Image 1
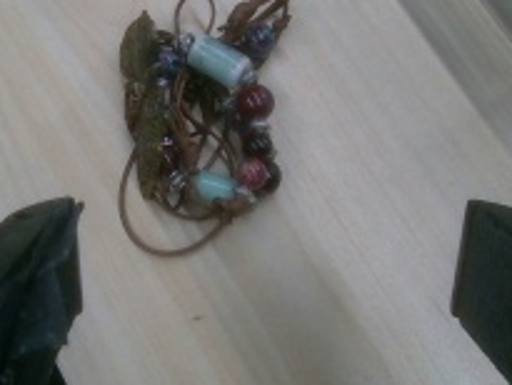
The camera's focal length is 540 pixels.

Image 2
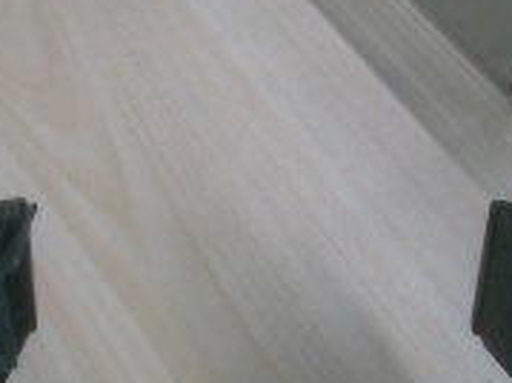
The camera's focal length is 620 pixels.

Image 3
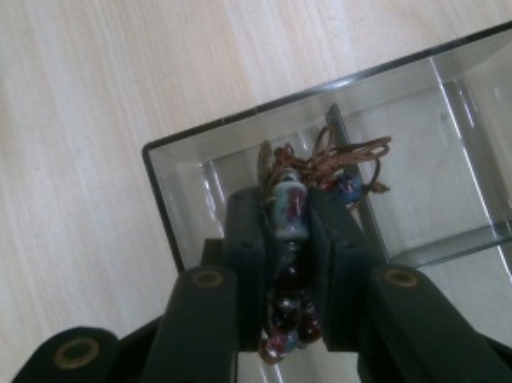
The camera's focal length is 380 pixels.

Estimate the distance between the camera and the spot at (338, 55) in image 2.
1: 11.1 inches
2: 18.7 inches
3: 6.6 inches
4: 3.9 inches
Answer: 3
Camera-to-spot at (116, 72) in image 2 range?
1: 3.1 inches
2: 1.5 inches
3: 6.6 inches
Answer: 3
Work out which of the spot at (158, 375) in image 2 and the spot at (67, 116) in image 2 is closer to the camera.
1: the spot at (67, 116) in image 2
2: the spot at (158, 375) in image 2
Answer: 2
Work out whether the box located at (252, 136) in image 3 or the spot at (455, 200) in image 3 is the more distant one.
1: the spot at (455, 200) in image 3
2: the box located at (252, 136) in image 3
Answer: 1
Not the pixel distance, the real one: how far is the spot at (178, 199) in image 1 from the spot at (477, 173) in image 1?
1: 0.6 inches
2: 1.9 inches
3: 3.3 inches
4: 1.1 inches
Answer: 3
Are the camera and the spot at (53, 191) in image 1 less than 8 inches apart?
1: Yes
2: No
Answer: 1
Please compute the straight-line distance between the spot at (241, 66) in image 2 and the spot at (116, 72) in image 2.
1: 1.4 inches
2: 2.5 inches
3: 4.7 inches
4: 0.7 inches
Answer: 1
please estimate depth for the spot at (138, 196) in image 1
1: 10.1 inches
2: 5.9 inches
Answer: 2
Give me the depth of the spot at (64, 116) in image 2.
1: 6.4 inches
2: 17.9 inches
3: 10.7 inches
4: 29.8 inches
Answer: 1
